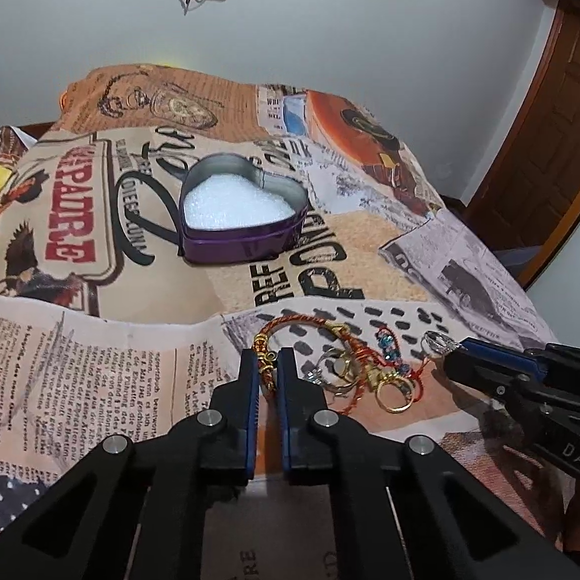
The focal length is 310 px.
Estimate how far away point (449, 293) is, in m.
0.251
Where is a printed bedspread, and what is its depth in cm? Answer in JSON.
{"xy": [42, 307], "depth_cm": 14.5}
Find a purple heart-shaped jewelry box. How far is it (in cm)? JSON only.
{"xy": [261, 241], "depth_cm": 21.6}
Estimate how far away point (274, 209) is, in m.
0.234
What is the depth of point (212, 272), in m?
0.213
